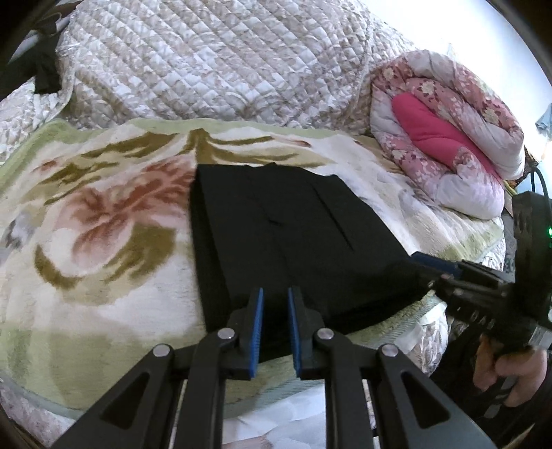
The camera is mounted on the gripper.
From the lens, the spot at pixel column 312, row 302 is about 133mm away.
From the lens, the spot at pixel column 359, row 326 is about 156mm away.
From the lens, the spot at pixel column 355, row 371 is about 55mm away.
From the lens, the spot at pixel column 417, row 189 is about 392mm away.
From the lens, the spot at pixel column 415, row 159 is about 424mm away.
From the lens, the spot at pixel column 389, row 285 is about 156mm away.
